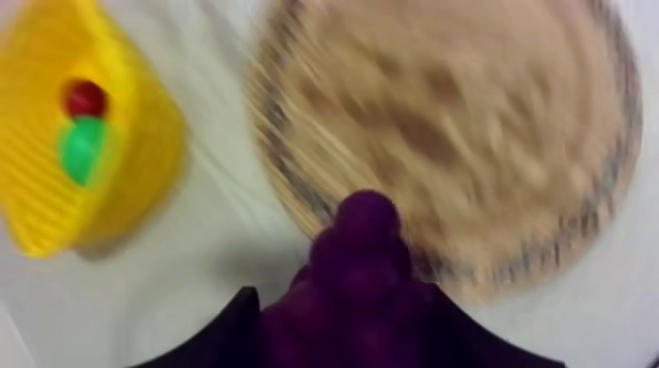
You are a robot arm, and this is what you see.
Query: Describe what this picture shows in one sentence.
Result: A blurry view from a gripper holding a bunch of purple, grape-like balls above a pale surface, with a round tan mat or board and a yellow basket holding a red and a green item.
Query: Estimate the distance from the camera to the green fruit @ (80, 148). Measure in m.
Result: About 0.319 meters
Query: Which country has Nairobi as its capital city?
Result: Kenya
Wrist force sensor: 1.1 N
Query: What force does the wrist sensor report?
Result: 1.1 N
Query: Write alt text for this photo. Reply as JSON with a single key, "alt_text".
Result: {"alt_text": "Blurry gripper view of a purple grape-like bunch near a round tan mat and a yellow basket with red and green items inside"}
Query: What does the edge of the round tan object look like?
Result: It has a darker, patterned band running around its rim.
